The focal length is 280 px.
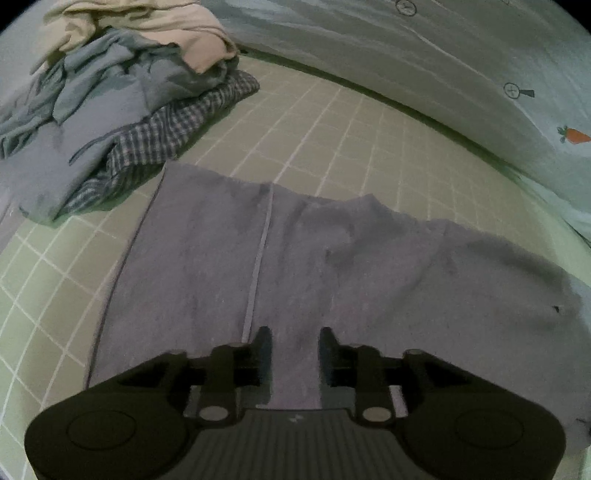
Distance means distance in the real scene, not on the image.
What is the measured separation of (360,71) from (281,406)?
0.451 metres

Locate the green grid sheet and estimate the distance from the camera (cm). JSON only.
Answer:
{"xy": [332, 122], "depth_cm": 31.1}

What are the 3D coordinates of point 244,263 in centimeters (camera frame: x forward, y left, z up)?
(19.3, 3.5, 0.1)

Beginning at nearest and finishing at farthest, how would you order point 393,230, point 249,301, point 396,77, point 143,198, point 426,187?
point 249,301 < point 143,198 < point 393,230 < point 426,187 < point 396,77

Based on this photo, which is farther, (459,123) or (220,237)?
(459,123)

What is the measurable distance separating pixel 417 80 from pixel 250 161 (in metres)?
0.297

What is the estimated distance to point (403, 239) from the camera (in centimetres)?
23.2

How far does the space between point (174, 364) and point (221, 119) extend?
0.281m

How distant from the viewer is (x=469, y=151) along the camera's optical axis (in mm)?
374

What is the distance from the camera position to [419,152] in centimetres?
32.2

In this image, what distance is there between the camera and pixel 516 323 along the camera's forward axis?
0.678 feet

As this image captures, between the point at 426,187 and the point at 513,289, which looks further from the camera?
the point at 426,187

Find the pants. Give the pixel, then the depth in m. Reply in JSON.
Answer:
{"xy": [332, 266], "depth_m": 0.205}

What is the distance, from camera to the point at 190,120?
23.9 cm

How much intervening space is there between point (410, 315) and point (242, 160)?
0.663 feet

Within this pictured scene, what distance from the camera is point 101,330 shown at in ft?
0.485

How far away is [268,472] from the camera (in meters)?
0.041

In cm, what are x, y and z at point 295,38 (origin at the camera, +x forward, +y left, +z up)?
(33.3, -0.4, 36.6)

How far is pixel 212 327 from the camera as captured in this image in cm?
16.6
